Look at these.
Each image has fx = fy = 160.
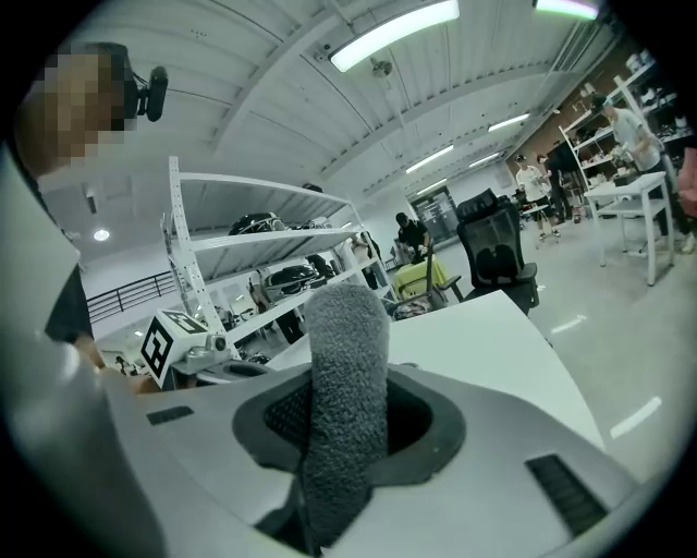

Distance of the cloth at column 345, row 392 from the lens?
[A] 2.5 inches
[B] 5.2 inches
A

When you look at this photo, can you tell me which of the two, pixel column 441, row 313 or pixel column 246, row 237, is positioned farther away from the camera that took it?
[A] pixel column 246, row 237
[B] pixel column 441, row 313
A

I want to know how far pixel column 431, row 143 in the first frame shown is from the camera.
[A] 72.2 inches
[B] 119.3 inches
B

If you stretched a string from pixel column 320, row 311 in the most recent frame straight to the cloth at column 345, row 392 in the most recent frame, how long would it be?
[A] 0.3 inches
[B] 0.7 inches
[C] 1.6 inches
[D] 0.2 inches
C

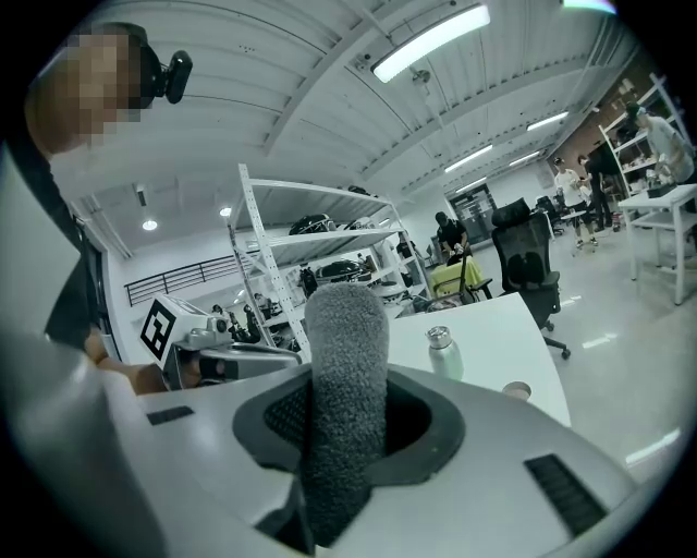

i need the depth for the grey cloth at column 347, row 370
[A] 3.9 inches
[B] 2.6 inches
B

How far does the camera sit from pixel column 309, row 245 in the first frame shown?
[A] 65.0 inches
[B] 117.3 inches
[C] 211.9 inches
A

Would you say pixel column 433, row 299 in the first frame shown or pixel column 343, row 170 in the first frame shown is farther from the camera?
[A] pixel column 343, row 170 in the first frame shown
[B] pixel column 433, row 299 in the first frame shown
A

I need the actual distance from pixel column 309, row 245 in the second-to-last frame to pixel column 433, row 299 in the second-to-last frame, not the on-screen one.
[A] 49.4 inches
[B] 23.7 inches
A

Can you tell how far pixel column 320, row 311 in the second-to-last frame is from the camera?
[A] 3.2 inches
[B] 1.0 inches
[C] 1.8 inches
A

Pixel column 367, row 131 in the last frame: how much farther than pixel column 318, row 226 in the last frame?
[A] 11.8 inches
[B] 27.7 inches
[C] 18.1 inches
B

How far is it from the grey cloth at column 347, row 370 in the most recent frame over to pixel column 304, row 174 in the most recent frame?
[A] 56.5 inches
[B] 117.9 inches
B

